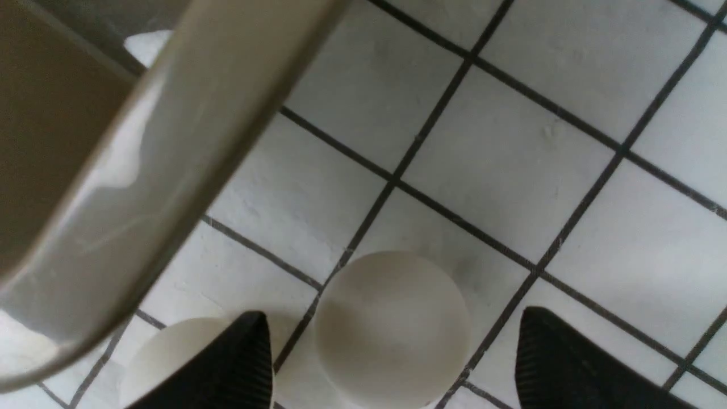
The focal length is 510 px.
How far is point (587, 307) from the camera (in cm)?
14.3
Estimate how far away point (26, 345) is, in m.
0.066
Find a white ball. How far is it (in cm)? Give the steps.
Pixel: (392, 328)
Edges: (314, 330), (470, 330)
Span in pixels = 470 - 314 = 156 px
Physical span ≈ 4.6 cm
Distance from the camera = focal length * physical span / span in pixels = 510 * 4.6 / 156 = 15.0 cm
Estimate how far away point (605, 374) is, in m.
0.084
